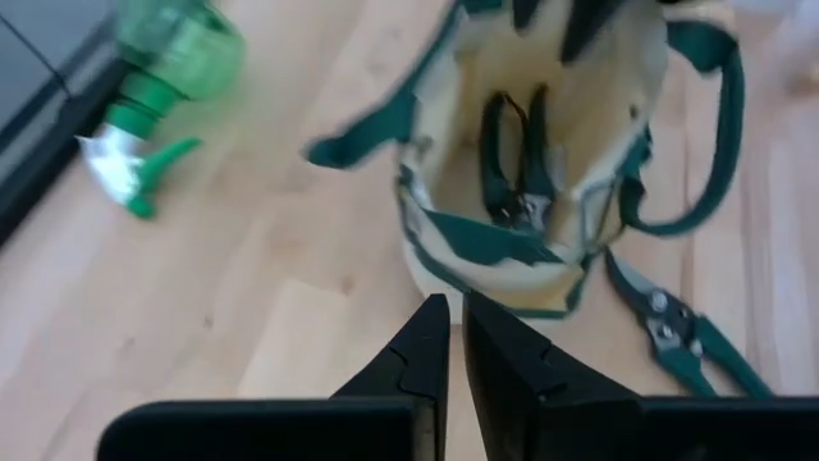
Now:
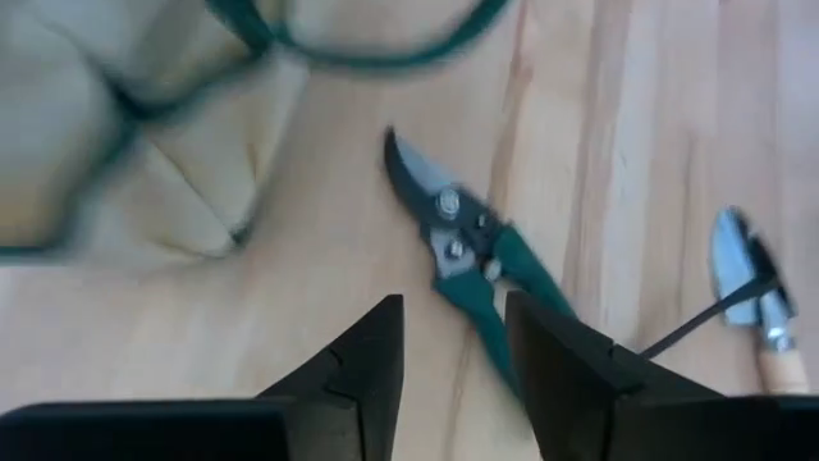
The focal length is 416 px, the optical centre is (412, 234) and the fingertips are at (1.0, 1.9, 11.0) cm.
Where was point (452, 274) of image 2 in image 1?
[666, 349]
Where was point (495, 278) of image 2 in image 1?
[700, 354]
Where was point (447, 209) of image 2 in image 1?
[658, 304]
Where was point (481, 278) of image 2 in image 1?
[689, 353]
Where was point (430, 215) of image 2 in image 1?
[646, 308]
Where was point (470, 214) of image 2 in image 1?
[674, 309]
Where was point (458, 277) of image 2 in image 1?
[672, 351]
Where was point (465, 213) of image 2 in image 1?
[671, 308]
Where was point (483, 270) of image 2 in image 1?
[688, 347]
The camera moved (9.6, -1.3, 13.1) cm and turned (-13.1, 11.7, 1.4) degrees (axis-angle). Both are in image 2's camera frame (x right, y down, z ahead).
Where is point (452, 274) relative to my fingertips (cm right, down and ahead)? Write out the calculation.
Same point in image 1: (666, 349)
Lens distortion: small
Corrected for the turn = (666, 349) rotated by (13.1, -11.7, -1.4) degrees = (556, 241)
Disparity in x = 556 - 452 = 104 px
Pixels from centre = 556 - 412 = 144 px
Depth = (focal length × move right - pixels from centre × move ahead) / disparity = (416 × 9.6 - 144 × 13.1) / 104 = (3993.6 - 1886.4) / 104 = 2107.2 / 104 = 20.3 cm
Right of the camera = (x - centre x) × depth / focal length = (452 - 412) × 20.3 / 416 = 2.0 cm
Down from the camera = (y - centre y) × depth / focal length = (274 - 234) × 20.3 / 416 = 2.0 cm
Offset = (right, down, depth) - fingertips = (2.0, 2.0, 20.3) - (1.0, 1.9, 11.0) = (1.0, 0.1, 9.3) cm
If I closed now, would that point be between the fingertips? no
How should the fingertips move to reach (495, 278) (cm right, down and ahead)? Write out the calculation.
Same point in image 1: (700, 354)
Lens distortion: small
Corrected for the turn = (700, 354) rotated by (13.1, -11.7, -1.4) degrees = (583, 243)
Disparity in x = 583 - 495 = 88 px
Pixels from centre = 583 - 412 = 171 px
Depth = (focal length × move right - pixels from centre × move ahead) / disparity = (416 × 9.6 - 171 × 13.1) / 88 = (3993.6 - 2240.1) / 88 = 1753.5 / 88 = 19.9 cm
Right of the camera = (x - centre x) × depth / focal length = (495 - 412) × 19.9 / 416 = 4.0 cm
Down from the camera = (y - centre y) × depth / focal length = (278 - 234) × 19.9 / 416 = 2.1 cm
Offset = (right, down, depth) - fingertips = (4.0, 2.1, 19.9) - (1.0, 1.9, 11.0) = (3.0, 0.2, 8.9) cm
If I closed now, would that point be between the fingertips? no
